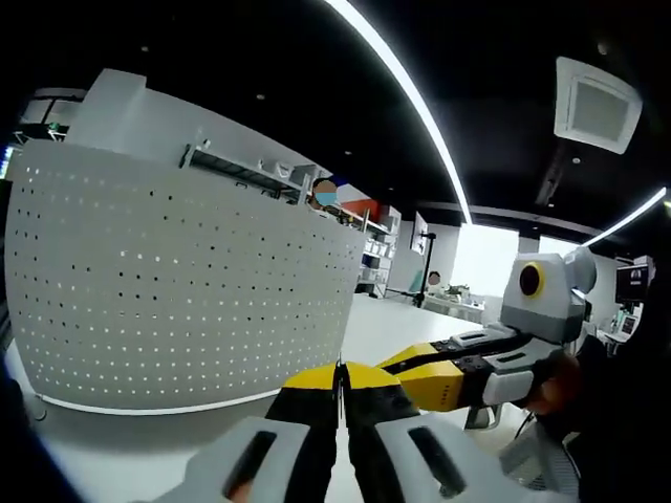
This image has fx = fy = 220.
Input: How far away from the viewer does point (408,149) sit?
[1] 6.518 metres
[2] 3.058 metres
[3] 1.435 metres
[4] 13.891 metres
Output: 2
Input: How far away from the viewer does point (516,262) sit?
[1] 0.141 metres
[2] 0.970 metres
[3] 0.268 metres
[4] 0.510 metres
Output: 1
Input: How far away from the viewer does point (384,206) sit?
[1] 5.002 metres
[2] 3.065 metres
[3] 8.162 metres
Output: 1
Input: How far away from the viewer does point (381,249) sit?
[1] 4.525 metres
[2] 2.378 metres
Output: 1
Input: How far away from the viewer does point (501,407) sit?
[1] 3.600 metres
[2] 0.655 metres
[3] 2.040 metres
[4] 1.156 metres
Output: 2
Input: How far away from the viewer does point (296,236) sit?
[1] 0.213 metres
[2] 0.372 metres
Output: 2
